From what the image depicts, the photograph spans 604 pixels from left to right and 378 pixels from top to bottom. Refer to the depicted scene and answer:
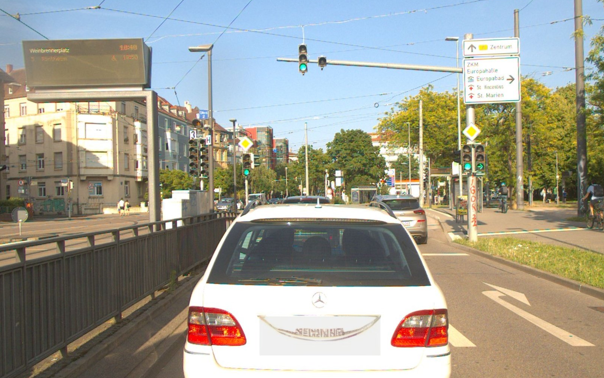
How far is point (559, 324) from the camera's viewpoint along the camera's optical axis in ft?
24.6

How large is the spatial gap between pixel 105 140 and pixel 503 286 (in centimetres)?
7050

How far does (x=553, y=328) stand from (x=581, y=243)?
33.5ft

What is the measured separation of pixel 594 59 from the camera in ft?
72.6

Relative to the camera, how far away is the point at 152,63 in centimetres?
888

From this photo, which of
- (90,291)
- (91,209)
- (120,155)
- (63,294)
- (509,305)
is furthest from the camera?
(120,155)

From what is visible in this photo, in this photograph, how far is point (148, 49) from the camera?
8747mm

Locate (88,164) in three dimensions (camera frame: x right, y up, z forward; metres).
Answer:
(-25.90, 2.79, 74.25)

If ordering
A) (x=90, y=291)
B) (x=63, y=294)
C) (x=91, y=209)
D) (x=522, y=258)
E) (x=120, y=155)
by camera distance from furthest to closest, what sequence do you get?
(x=120, y=155), (x=91, y=209), (x=522, y=258), (x=90, y=291), (x=63, y=294)

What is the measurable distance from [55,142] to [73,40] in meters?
72.2

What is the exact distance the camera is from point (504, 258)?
14.2m

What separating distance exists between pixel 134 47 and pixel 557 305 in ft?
23.2

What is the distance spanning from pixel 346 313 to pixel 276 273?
46 centimetres

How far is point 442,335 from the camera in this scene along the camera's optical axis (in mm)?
3461

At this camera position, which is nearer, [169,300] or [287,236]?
[287,236]

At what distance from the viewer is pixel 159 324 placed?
6805 millimetres

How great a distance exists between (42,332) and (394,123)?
66377 mm

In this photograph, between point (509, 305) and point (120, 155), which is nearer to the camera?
point (509, 305)

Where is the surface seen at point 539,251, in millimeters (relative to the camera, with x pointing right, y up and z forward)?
(5991, -1494, 15047)

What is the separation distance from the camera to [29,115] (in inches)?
3072

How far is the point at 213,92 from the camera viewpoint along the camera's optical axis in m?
13.9

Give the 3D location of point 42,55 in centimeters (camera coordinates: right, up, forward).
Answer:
(-357, 175, 848)

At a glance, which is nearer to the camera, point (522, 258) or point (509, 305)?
point (509, 305)
